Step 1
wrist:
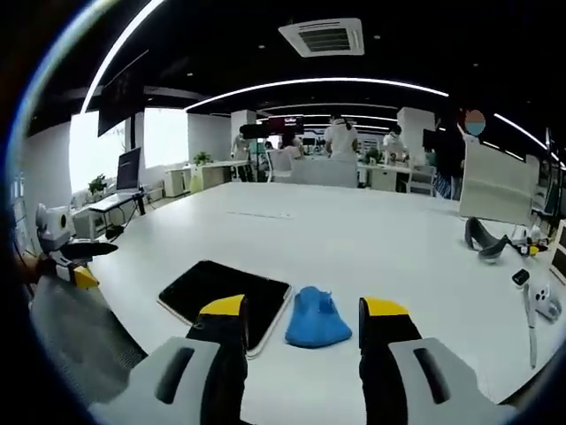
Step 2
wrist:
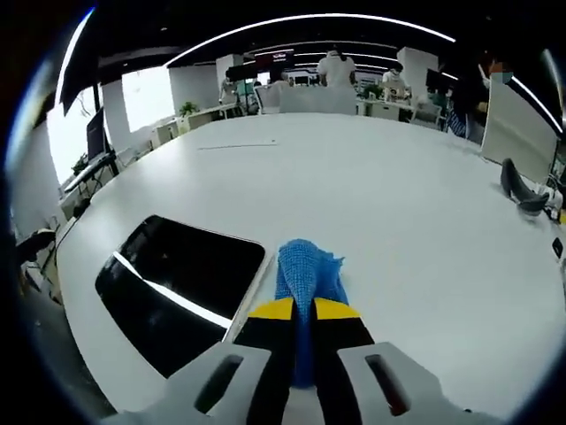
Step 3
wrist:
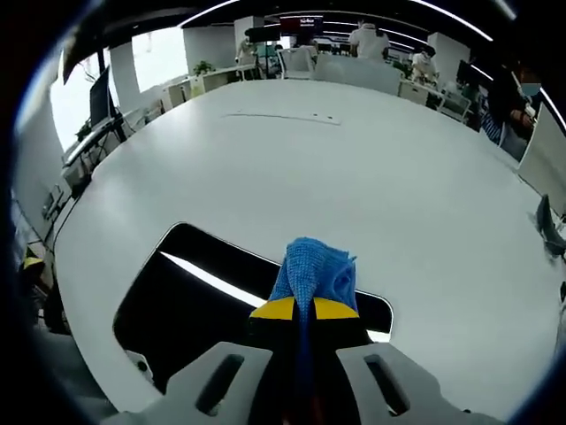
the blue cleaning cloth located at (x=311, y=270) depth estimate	0.11 meters
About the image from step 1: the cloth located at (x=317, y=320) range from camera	0.23 meters
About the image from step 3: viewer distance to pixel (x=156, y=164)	0.28 meters
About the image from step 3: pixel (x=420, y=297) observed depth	0.12 meters
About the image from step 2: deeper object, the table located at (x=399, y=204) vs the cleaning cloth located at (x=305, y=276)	the table
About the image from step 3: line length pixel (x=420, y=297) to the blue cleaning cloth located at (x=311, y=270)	0.11 meters
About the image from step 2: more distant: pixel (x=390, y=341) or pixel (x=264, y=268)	pixel (x=264, y=268)
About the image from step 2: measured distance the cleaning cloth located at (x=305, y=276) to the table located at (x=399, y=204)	0.18 meters
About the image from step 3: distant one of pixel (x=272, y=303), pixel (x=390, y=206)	pixel (x=390, y=206)
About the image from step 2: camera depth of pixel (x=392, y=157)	0.36 meters
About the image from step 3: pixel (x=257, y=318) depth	0.08 meters
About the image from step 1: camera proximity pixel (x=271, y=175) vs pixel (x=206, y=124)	pixel (x=271, y=175)
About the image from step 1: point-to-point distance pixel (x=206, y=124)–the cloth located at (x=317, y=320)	6.78 meters
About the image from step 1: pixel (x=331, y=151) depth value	2.47 meters
